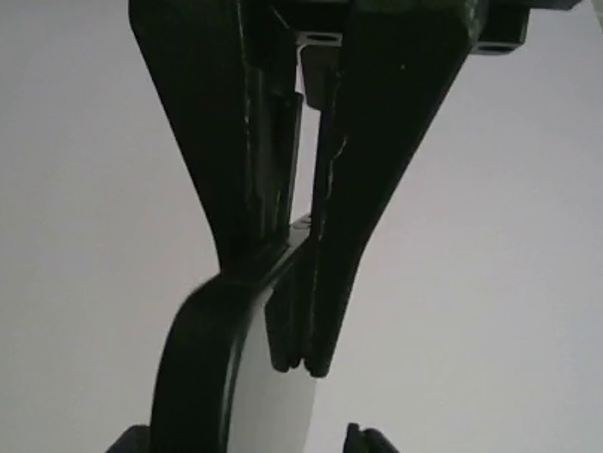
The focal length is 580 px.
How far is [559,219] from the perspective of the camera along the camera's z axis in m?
0.678

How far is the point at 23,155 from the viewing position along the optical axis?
556 mm

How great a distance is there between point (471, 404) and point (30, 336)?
0.438 m

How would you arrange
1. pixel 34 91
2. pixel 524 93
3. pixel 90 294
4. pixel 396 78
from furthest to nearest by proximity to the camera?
pixel 524 93, pixel 34 91, pixel 90 294, pixel 396 78

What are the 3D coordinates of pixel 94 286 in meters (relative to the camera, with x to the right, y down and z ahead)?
(-0.198, 0.058, 0.541)

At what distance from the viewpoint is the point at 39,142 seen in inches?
22.18

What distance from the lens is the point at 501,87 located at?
70.3 centimetres

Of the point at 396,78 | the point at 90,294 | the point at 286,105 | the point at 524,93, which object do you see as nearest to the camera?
the point at 396,78

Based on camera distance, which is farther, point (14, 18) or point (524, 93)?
point (524, 93)

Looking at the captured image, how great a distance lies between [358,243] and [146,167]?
1.675 ft

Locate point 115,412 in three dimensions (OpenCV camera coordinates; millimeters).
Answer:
(-172, 171, 517)

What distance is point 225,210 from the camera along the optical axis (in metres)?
0.108

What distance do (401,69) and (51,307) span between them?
510 mm

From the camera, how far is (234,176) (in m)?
0.105

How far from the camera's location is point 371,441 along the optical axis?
0.087 meters

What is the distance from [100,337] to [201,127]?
0.478 meters

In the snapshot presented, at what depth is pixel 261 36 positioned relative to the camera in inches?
4.19

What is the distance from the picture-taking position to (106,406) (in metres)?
0.516

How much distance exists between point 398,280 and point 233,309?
0.550 m

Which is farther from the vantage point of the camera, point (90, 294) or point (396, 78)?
point (90, 294)

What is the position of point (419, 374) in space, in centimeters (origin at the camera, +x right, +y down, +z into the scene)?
(11.8, 15.0, 59.1)

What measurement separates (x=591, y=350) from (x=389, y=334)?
0.233 metres

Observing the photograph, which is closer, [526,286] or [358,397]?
[358,397]
